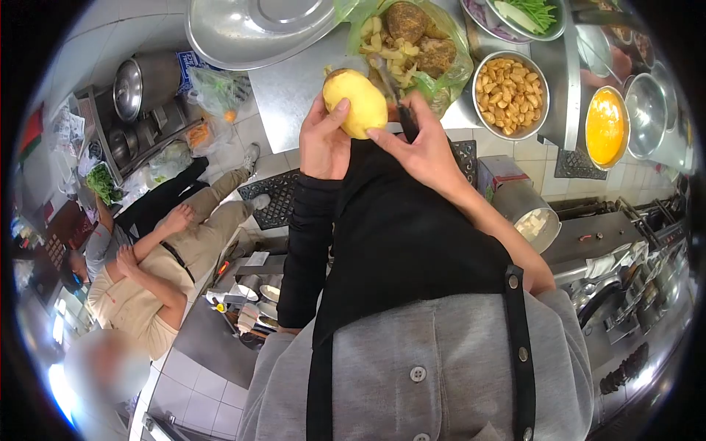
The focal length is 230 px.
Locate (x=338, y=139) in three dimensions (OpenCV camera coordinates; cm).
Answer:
(-3.0, -12.9, 31.7)

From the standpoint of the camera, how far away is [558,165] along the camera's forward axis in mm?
1132

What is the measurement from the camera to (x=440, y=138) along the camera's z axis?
0.257 meters

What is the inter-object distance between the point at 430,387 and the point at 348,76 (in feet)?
1.150

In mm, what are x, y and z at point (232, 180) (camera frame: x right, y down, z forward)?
(-834, -301, 1310)

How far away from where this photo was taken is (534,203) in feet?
2.570

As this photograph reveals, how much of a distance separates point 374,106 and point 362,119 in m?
0.025

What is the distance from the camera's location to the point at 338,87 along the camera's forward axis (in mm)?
259

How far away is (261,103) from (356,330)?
1.580 ft

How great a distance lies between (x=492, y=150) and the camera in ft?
3.960

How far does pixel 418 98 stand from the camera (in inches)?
9.71

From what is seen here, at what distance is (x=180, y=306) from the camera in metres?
0.658

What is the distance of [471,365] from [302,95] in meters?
0.512

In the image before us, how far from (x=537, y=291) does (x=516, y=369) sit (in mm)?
228

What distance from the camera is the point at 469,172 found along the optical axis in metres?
1.329

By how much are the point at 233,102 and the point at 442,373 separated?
4.718 feet

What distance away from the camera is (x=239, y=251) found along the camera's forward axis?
5.615 ft

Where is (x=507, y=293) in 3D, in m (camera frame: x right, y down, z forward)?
(0.151, 0.068, 0.186)
